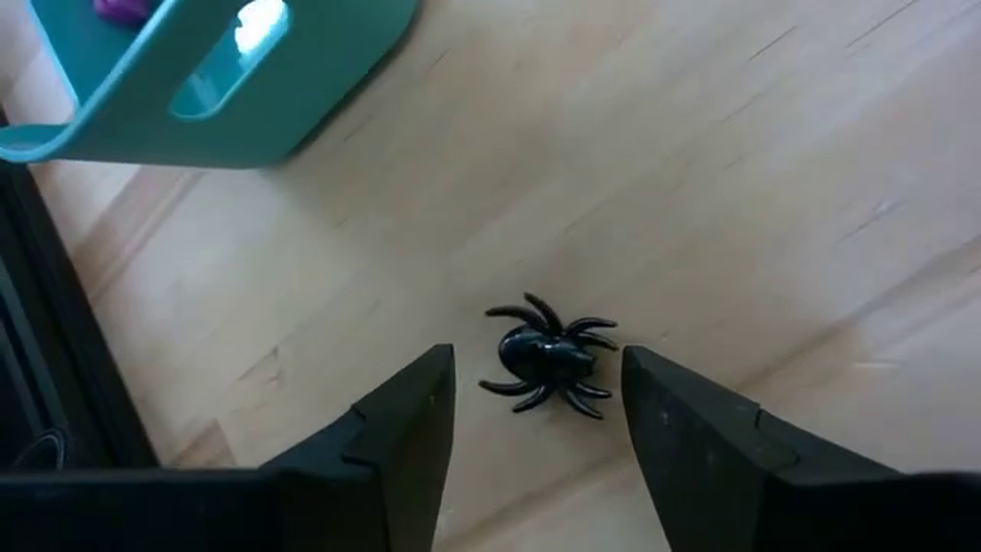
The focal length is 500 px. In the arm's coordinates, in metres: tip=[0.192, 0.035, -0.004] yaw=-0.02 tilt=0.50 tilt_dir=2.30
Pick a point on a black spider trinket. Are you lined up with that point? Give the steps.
Black spider trinket: pixel (547, 356)
Spot straight below the gripper: (548, 362)
Gap right in the image ≈ 0.000 m
Gap up in the image ≈ 0.001 m
Image right, in the arm's axes = (cos(yaw), sin(yaw)) = (cos(-0.02), sin(-0.02)) = (1.000, -0.020)
Image up, in the arm's axes = (-sin(yaw), cos(yaw)) = (0.020, 1.000)
Move = gap right × image right + gap up × image up = 0.000 × (1.000, -0.020) + 0.001 × (0.020, 1.000) = (0.000, 0.001) m
Goal = tip + move = (0.192, 0.035) + (0.000, 0.001) = (0.192, 0.036) m
Distance to move = √(0.000² + 0.001²) = 0.001 m
Lined up (within 0.02 m)? 0.001 < 0.02, so yes
